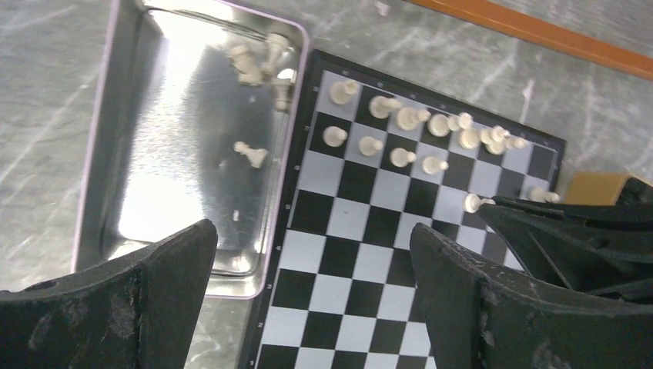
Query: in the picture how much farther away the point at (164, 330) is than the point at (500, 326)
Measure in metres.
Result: 0.029 m.
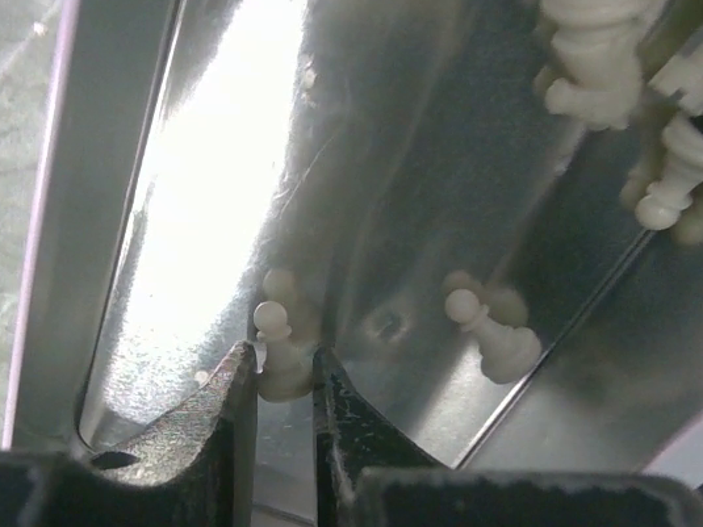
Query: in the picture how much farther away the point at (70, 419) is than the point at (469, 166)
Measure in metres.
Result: 0.039 m.
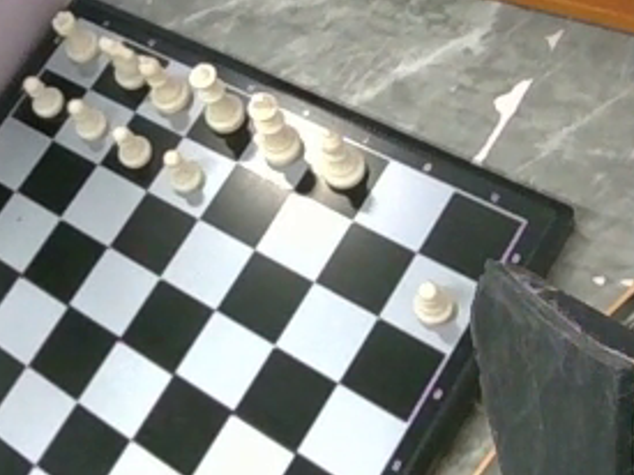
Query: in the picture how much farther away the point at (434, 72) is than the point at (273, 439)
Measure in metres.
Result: 0.065 m.
